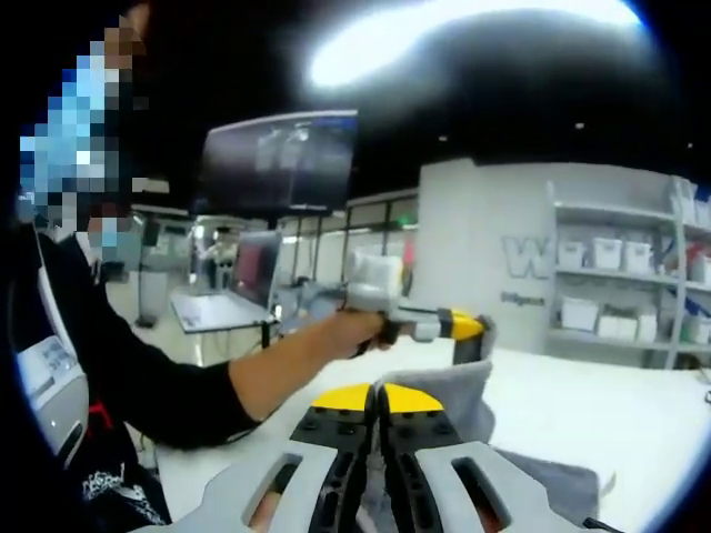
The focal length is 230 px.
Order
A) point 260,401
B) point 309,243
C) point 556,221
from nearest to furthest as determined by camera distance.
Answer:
point 260,401 < point 556,221 < point 309,243

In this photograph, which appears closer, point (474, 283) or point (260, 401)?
point (260, 401)

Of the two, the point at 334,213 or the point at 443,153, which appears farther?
the point at 443,153

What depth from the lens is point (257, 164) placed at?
62.1cm

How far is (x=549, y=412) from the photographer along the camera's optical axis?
1.207 feet

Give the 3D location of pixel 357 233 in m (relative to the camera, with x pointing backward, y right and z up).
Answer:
(-4.617, -0.263, 0.877)

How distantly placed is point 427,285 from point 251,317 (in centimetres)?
256.7

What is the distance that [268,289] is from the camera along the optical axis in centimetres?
60.4

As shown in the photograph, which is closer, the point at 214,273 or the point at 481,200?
the point at 481,200

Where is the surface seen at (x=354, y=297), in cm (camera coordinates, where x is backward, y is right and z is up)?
(-30.2, -2.0, -2.5)

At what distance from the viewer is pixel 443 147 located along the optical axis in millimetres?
2608

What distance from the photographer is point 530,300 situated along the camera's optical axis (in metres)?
2.169

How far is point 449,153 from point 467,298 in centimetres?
190.0

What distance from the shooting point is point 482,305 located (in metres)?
2.534

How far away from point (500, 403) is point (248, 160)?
1.008 metres

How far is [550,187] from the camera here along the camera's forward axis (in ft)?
5.072

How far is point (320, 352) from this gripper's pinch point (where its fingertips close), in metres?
0.206

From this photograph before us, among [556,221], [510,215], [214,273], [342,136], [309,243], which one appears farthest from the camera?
[309,243]

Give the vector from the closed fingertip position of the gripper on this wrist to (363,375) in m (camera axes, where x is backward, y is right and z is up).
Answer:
(-0.487, -0.030, -0.216)

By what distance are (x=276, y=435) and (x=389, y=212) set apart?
13.487ft

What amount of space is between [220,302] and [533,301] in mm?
2735

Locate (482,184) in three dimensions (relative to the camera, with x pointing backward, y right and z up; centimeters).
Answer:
(-256.6, 141.1, 117.3)

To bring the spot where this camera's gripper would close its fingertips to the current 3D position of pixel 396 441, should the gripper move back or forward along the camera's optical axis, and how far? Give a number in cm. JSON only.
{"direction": "back", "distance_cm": 6.2}

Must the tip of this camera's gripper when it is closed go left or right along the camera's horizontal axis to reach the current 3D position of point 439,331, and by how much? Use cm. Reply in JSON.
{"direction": "right", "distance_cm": 7.7}

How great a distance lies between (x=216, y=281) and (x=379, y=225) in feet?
10.943

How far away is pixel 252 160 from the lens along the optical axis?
62.1cm

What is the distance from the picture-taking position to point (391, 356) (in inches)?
31.08
